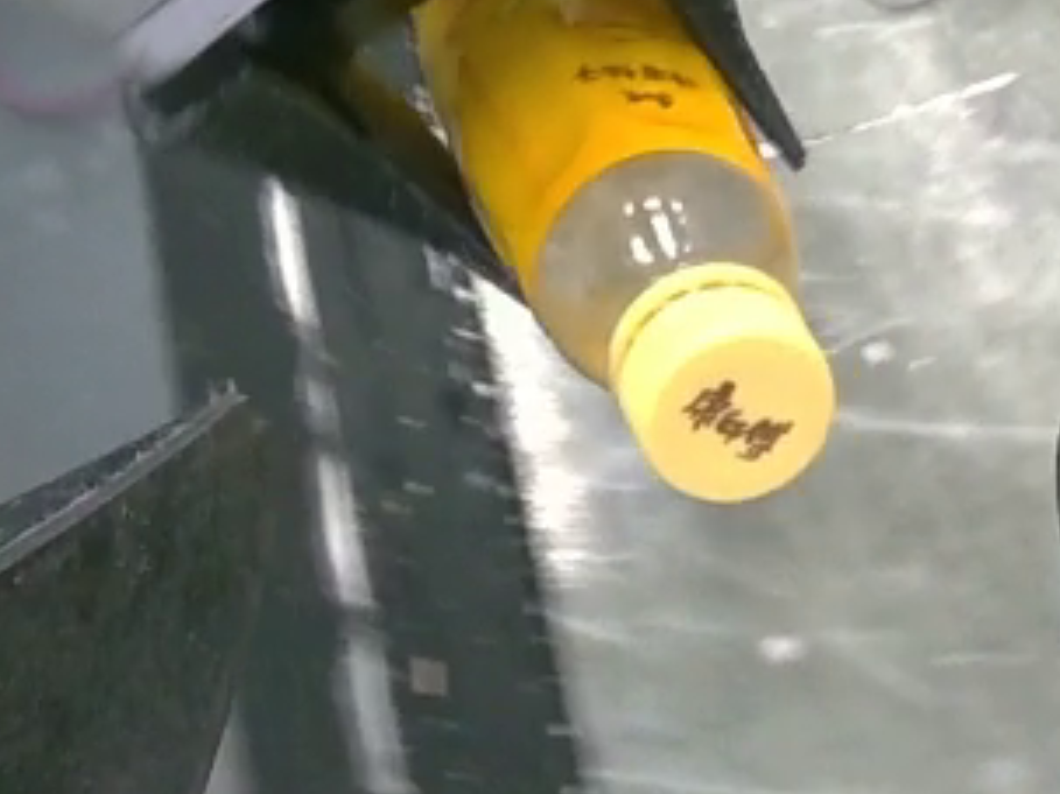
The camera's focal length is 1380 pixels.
Do you know how wide the yellow cap at column 722, row 379 is, in cm?
approximately 2.8 cm
